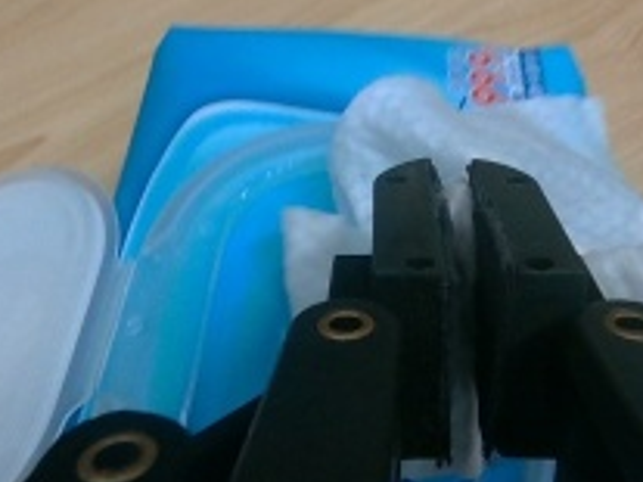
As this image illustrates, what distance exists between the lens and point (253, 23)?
0.275 meters

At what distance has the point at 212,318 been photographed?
0.130 metres

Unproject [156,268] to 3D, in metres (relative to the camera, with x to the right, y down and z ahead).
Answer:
(-0.032, 0.005, 0.137)

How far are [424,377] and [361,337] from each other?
0.012 m

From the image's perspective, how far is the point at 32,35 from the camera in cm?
28.1

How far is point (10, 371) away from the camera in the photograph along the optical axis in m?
0.132

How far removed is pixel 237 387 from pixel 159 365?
0.018 metres

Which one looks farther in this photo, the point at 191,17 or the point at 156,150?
the point at 191,17

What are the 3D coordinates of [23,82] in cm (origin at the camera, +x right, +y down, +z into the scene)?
(-11.4, -6.2, 26.7)

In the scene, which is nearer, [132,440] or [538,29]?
[132,440]

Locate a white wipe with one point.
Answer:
[538, 153]

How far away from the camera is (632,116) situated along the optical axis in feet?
0.772

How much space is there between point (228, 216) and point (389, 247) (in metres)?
0.064

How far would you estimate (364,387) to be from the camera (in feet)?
0.210

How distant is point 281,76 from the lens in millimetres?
168

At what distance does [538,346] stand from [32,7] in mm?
282

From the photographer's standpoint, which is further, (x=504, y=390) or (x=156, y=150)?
(x=156, y=150)

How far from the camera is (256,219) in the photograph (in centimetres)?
13.5
